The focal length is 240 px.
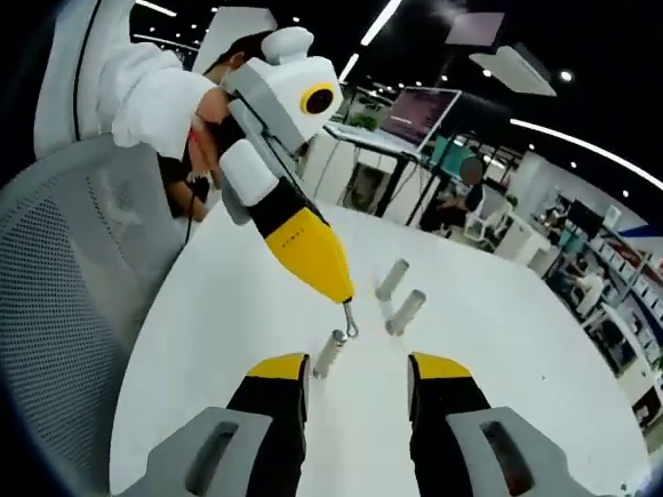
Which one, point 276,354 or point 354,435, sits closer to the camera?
point 354,435

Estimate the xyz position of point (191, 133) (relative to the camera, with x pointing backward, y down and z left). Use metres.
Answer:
(-0.149, -0.088, 0.109)

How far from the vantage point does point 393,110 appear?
0.803 m

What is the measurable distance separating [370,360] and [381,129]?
83.6 cm

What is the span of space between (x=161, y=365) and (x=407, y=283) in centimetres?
36.9

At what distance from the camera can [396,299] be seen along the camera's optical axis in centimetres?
34.7

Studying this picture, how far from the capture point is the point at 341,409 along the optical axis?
7.20 inches

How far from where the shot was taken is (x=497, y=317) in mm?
395

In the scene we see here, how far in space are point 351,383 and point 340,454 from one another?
0.250 ft

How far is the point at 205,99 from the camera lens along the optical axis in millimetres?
135

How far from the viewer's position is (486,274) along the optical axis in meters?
0.552

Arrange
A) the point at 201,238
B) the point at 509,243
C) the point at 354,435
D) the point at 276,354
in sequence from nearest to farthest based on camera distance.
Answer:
the point at 354,435, the point at 276,354, the point at 201,238, the point at 509,243

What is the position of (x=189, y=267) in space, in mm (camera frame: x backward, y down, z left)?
(-262, 24, 176)

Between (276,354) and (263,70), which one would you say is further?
(276,354)

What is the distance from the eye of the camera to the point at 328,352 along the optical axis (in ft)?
0.611

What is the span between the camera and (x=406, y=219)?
6.796ft

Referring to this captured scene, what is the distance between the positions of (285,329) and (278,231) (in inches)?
6.47
